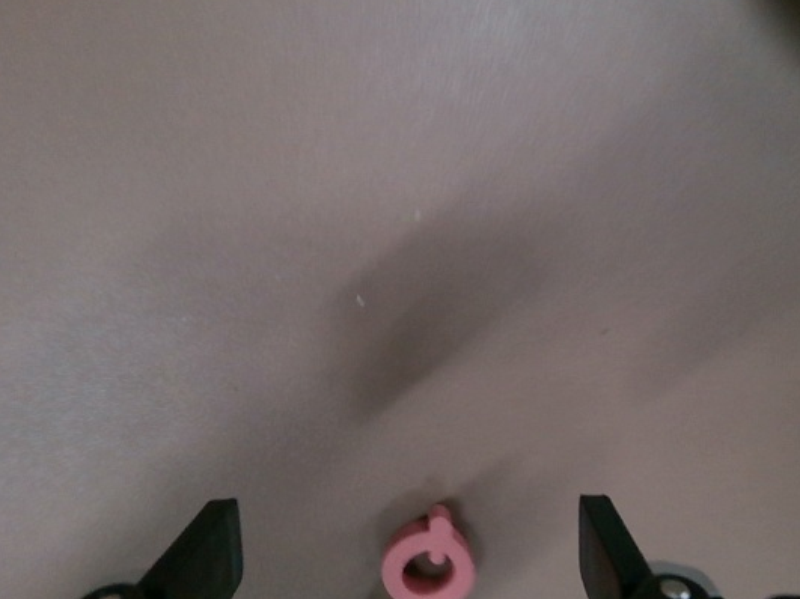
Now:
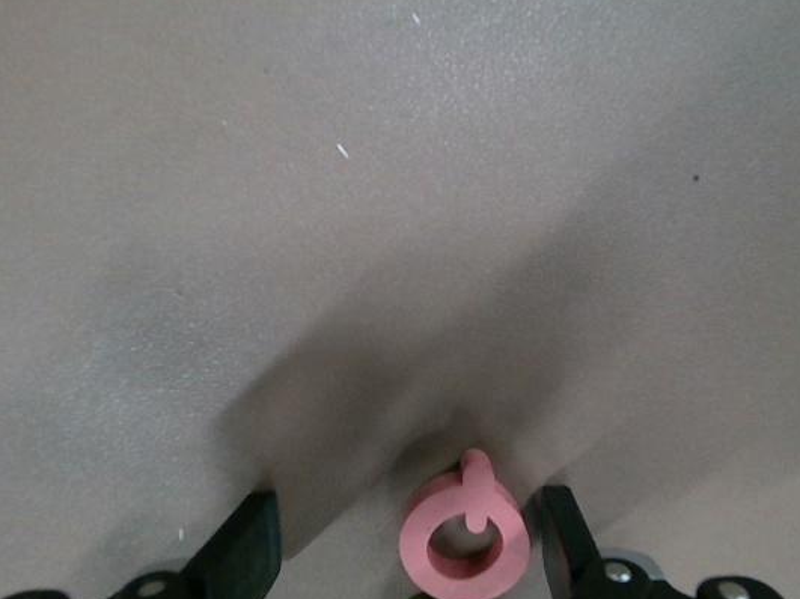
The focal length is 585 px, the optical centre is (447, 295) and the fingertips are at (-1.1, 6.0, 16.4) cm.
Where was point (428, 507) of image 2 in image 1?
[404, 544]
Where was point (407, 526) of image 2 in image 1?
[388, 556]
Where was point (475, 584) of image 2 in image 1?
[434, 598]
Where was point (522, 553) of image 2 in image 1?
[468, 579]
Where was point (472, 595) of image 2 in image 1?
out of view
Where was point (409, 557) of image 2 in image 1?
[387, 577]
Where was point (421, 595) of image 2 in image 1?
out of view
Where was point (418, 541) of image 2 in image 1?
[395, 567]
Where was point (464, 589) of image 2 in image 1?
out of view
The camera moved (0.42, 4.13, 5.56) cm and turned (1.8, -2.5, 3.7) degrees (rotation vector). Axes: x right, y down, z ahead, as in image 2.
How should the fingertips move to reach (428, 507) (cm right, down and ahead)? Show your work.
In image 1: (404, 544)
Lens distortion: small
Corrected for the turn = (404, 544) rotated by (-1.8, 2.5, -3.7) degrees = (446, 567)
Shift in y = 567 - 507 = 60 px
Pixels from centre = 567 - 295 = 272 px
Depth = (focal length * move down - pixels from centre * move ahead) / shift = (585 * 4.13 - 272 * 5.56) / 60 = (2416.05 - 1512.32) / 60 = 903.73 / 60 = 15.1 cm
Right of the camera = (x - centre x) * depth / focal length = (428 - 447) * 15.1 / 585 = -0.5 cm
Down from the camera = (y - centre y) * depth / focal length = (507 - 295) * 15.1 / 585 = 5.5 cm
Offset = (right, down, depth) - fingertips = (-0.5, 5.5, 15.1) - (-1.1, 6.0, 16.4) = (0.6, -0.5, -1.3) cm
Between the fingers? yes
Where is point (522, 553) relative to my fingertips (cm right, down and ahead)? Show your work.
In image 1: (468, 579)
Lens distortion: small
Corrected for the turn = (468, 579) rotated by (-1.8, 2.5, -3.7) degrees = (513, 600)
Shift in y = 600 - 553 = 47 px
Pixels from centre = 600 - 295 = 305 px
Depth = (focal length * move down - pixels from centre * move ahead) / shift = (585 * 4.13 - 305 * 5.56) / 47 = (2416.05 - 1695.8) / 47 = 720.25 / 47 = 15.3 cm
Right of the camera = (x - centre x) * depth / focal length = (522 - 447) * 15.3 / 585 = 2.0 cm
Down from the camera = (y - centre y) * depth / focal length = (553 - 295) * 15.3 / 585 = 6.7 cm
Offset = (right, down, depth) - fingertips = (2.0, 6.7, 15.3) - (-1.1, 6.0, 16.4) = (3.1, 0.7, -1.1) cm
Between the fingers? maybe
